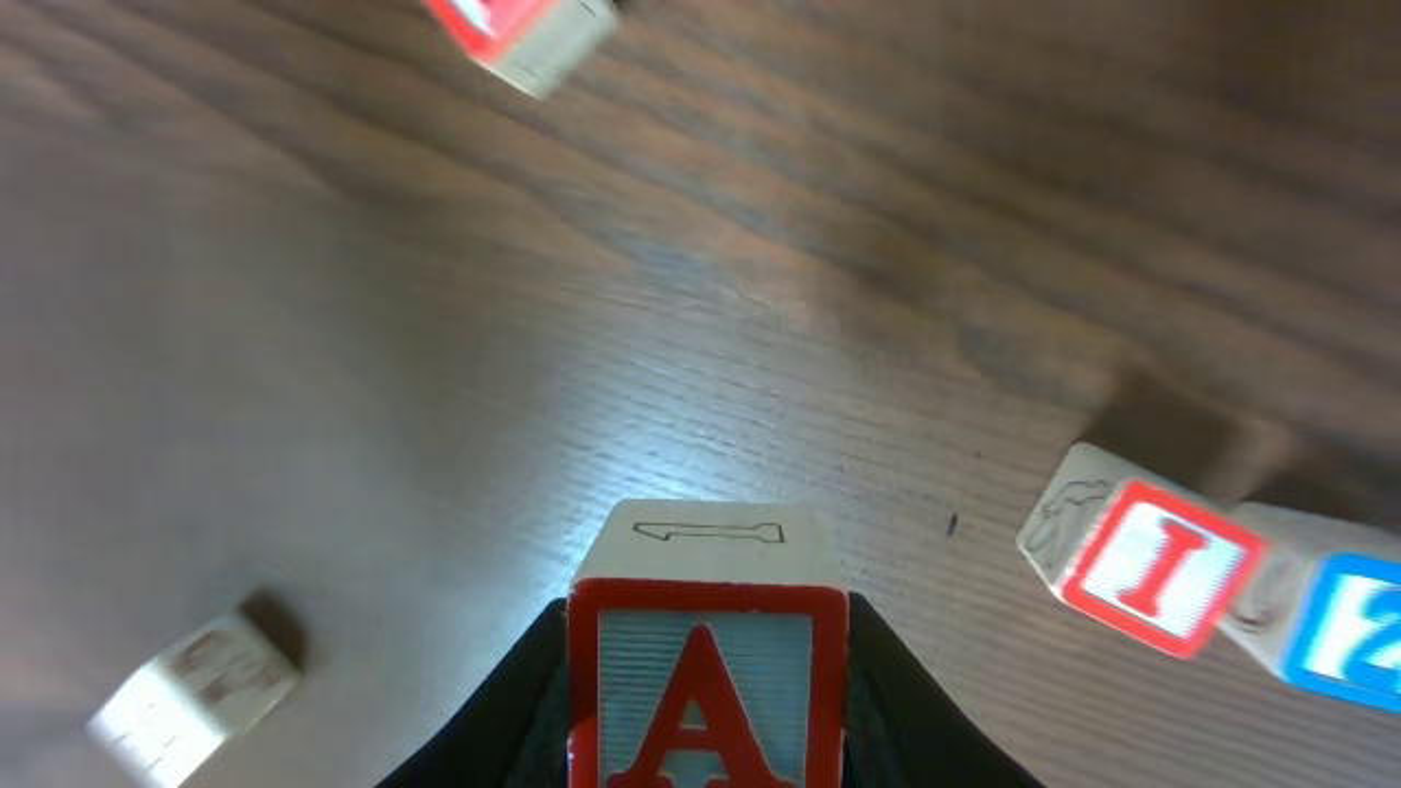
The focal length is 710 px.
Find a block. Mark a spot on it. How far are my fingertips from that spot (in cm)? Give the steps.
Where the fingertips would meet: pixel (692, 652), depth ≈ 9.5 cm
Block: pixel (708, 598), depth ≈ 7.4 cm
Ahead = object depth − fingertip depth = 7.4 − 9.5 = -2.1 cm
Right of the fingertips ≈ 0.2 cm
Down from the fingertips ≈ -1.3 cm
Distance = √(ahead² + right² + down²) = √((-2.1)² + 0.2² + (-1.3)²) = 2.5 cm
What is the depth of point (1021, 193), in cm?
16.2
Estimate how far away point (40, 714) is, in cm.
23.6
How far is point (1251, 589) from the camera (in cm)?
14.3
